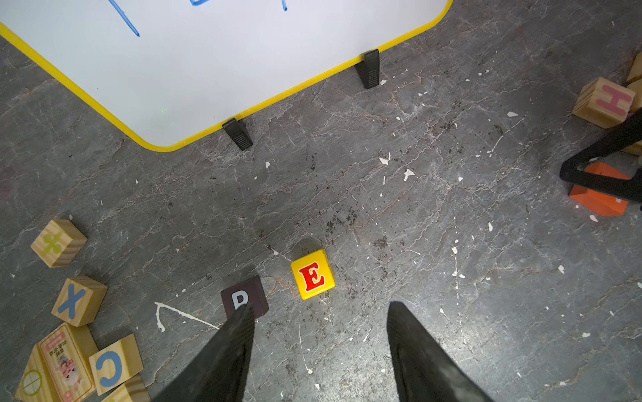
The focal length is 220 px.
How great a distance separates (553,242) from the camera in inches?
7.48

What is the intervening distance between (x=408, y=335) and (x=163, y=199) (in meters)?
0.23

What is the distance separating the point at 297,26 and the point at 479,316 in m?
0.26

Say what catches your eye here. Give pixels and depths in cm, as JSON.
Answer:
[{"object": "whiteboard", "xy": [208, 69], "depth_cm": 17.0}]

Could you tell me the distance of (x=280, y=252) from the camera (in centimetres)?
20.4

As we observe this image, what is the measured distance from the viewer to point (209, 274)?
20.5 centimetres

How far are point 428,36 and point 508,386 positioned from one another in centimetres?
29.7

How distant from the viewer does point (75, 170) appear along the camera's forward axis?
0.23 meters

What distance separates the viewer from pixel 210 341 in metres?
0.07

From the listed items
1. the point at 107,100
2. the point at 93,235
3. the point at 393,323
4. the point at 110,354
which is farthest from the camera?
the point at 93,235

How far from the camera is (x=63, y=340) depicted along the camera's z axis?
190 mm

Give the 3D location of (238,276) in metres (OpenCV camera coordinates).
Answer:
(-0.074, 0.072, 0.203)

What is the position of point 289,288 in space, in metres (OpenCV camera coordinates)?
(-0.028, 0.080, 0.198)

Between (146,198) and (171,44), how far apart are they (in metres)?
0.14

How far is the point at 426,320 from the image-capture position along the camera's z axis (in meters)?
0.19

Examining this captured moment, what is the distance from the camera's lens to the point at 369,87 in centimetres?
21.7

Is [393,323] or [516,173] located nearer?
[393,323]

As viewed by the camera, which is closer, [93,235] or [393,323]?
[393,323]
